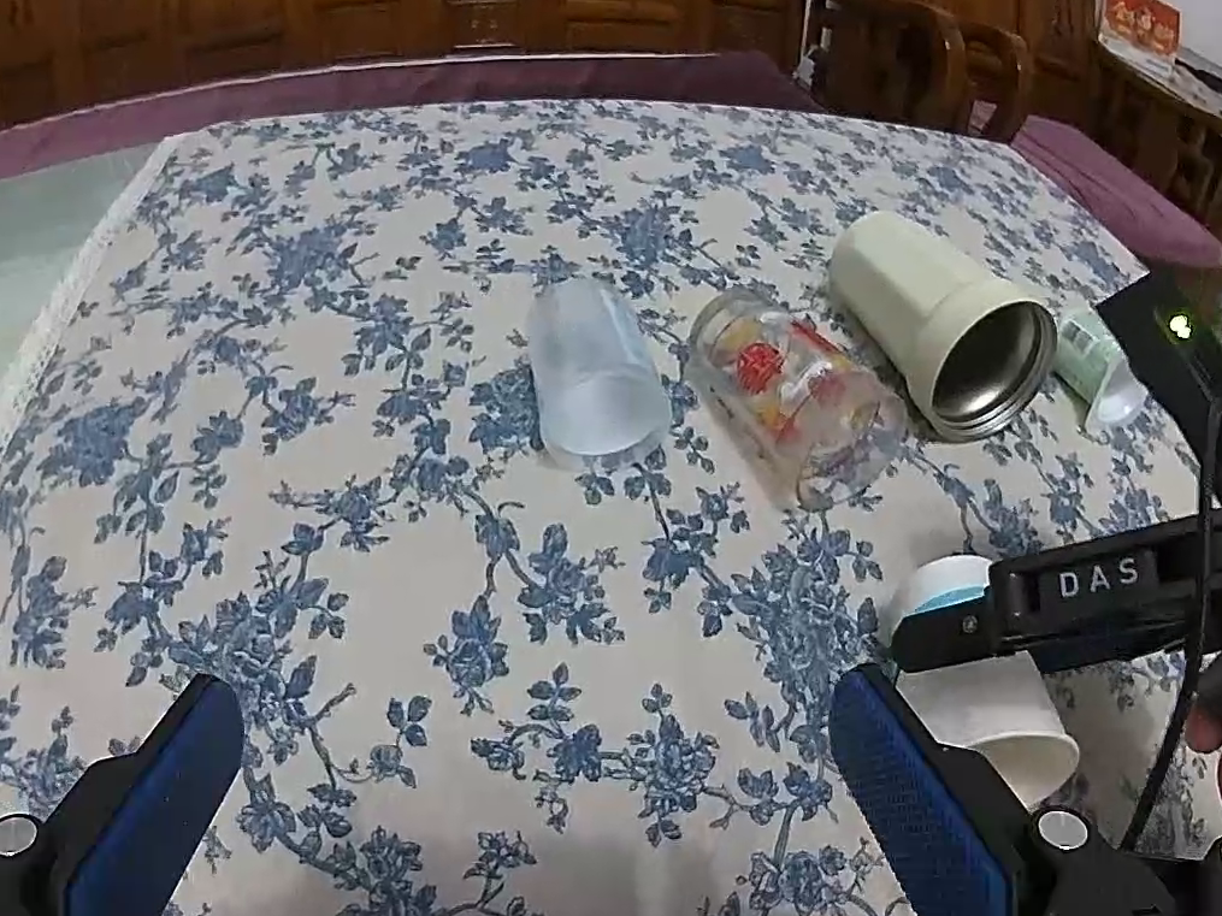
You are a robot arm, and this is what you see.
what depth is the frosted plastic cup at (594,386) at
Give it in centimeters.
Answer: 33.6
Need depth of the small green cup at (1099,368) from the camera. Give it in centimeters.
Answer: 35.9
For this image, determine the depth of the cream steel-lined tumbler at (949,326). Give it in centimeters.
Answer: 31.9
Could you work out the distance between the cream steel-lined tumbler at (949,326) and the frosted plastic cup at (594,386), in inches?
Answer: 7.1
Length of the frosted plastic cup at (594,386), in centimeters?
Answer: 9.1
